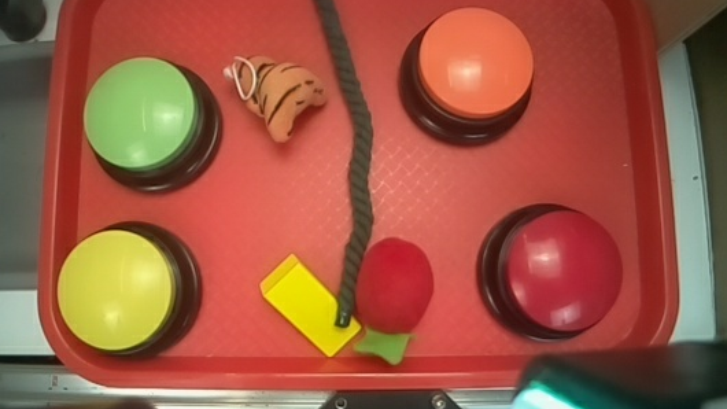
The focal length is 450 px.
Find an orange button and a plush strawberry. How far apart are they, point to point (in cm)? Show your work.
Orange button: pixel (476, 63), depth: about 26.9 cm
Plush strawberry: pixel (394, 280), depth: about 25.2 cm
Offset across the image: about 14.0 cm
Depth offset = 26.9 - 25.2 = 1.7 cm
Distance = sqrt(offset across the image^2 + depth offset^2) = sqrt(14.0^2 + 1.7^2) = 14.1 cm
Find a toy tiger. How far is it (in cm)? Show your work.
Pixel: (284, 94)
Edges: (250, 110), (296, 64)
Span in the image = sqrt((296 - 250)^2 + (110 - 64)^2) = 65 px
Real span: about 3.9 cm
Distance = focal length * real span / span in the image = 450 * 3.9 / 65 = 27.0 cm
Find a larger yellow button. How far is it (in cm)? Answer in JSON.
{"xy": [117, 288], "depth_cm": 25.3}
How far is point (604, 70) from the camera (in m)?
0.308
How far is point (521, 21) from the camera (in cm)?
31.0
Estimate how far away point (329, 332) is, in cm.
28.2
